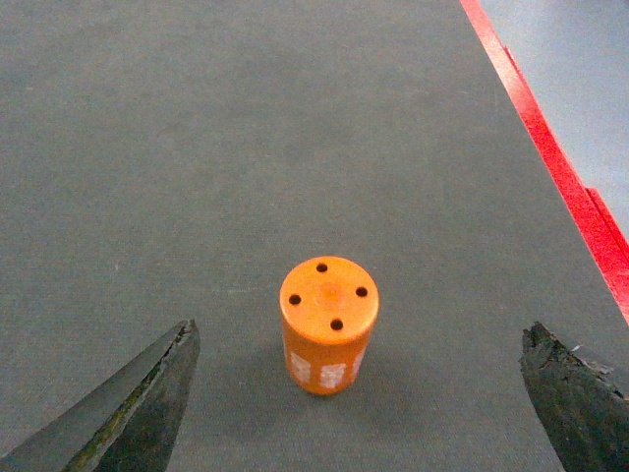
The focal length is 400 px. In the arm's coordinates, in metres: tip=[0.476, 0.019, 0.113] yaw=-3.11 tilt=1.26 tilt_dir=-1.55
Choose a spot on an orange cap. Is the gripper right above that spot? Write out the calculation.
Orange cap: at (329, 325)
Where the gripper would land: (328, 465)
Offset right in the image ≈ -0.004 m
Offset up in the image ≈ 0.037 m
Image right, in the arm's axes = (cos(yaw), sin(yaw)) = (cos(-3.11), sin(-3.11)) = (-1.000, -0.032)
Image up, in the arm's axes = (-sin(yaw), cos(yaw)) = (0.032, -1.000)
Move = offset right × image right + offset up × image up = -0.004 × (-1.000, -0.032) + 0.037 × (0.032, -1.000) = (0.005, -0.037) m
New position = tip + move = (0.476, 0.019) + (0.005, -0.037) = (0.481, -0.018) m
Length of the move = √(0.005² + (-0.037)²) = 0.037 m
Lined up (within 0.02 m)? 0.037 ≥ 0.02, so no
